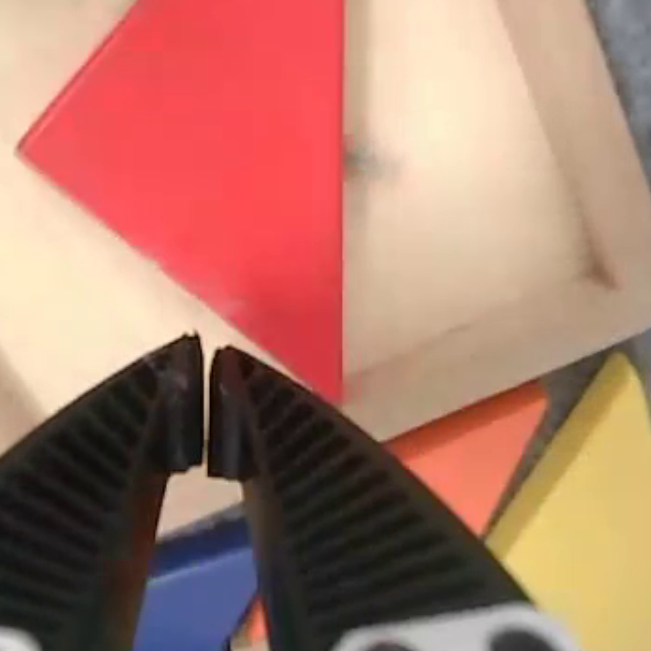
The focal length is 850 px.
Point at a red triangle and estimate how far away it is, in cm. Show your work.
Location: (232, 156)
Endpoints: (66, 88), (341, 90)
Apparent size = sqrt((341 - 66)**2 + (90 - 88)**2) = 275 px
True size ~ 4.1 cm
Depth = focal length * true size / apparent size = 850 * 4.1 / 275 = 12.7 cm
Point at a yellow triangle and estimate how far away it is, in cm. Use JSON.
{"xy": [610, 530], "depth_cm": 15.7}
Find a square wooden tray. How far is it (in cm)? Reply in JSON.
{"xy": [549, 64], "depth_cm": 12.3}
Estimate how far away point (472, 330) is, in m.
0.144
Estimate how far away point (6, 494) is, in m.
0.091
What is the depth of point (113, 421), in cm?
10.5
